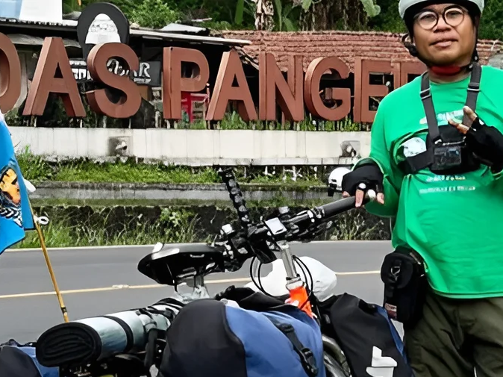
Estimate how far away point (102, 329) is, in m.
3.105
